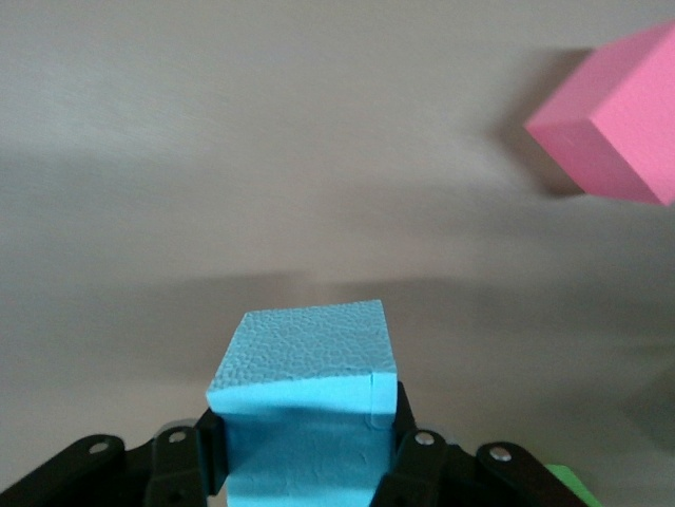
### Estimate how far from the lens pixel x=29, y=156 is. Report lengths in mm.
225

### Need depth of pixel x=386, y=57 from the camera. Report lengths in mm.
225

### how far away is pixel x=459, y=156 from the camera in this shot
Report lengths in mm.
241

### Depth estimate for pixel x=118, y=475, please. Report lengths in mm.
104

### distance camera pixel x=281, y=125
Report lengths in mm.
230

